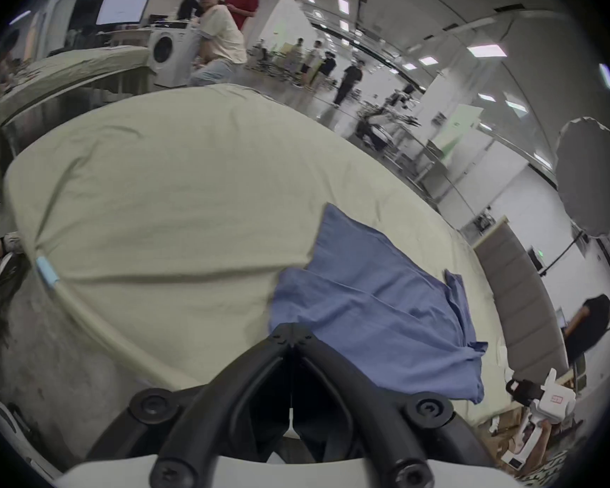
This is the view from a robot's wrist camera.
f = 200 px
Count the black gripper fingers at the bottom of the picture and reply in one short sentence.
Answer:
There are two black gripper fingers.
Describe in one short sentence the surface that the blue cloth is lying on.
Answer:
The blue cloth is lying on a bed covered with a pale yellow-green sheet.
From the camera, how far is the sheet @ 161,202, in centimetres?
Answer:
23.8 centimeters.
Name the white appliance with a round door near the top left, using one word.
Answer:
Washer
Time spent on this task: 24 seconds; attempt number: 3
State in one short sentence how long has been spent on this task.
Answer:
24 seconds have been spent on this task.
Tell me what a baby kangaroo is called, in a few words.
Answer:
A joey
